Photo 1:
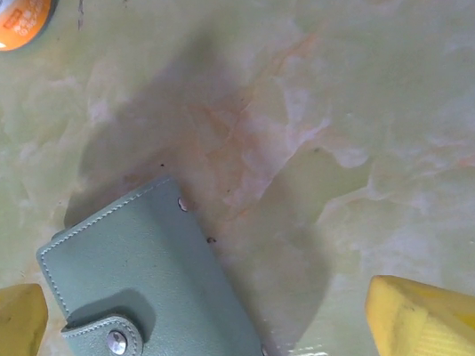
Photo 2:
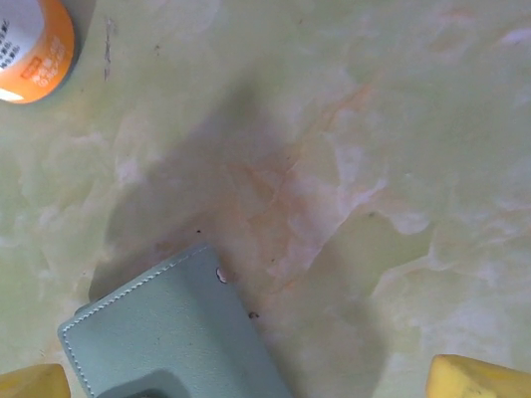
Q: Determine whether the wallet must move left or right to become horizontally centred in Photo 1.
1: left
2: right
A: 2
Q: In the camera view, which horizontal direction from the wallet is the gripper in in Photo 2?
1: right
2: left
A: 1
